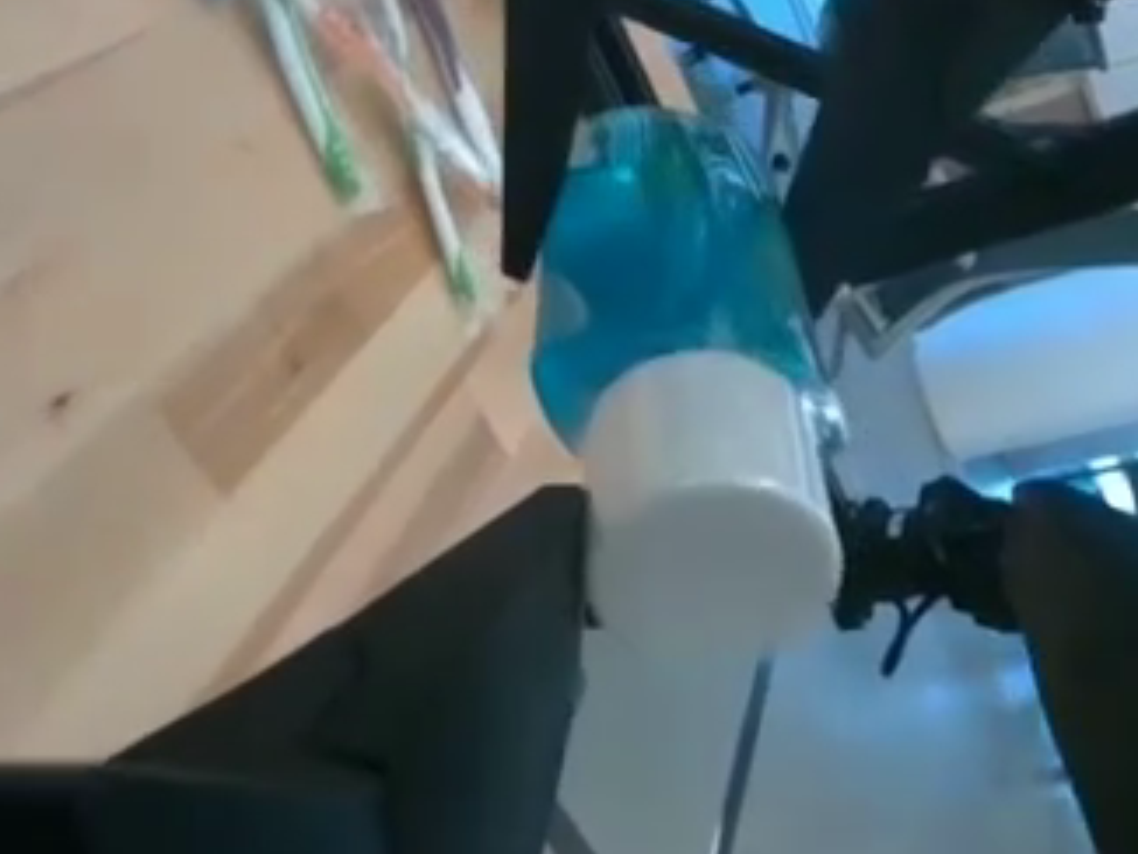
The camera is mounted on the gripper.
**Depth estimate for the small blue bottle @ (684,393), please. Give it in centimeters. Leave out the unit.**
10.5

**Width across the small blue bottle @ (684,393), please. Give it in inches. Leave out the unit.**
1.1

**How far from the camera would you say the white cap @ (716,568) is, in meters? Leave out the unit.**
0.099

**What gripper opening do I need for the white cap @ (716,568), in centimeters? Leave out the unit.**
2.0

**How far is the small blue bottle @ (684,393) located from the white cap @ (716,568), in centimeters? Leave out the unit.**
1.6

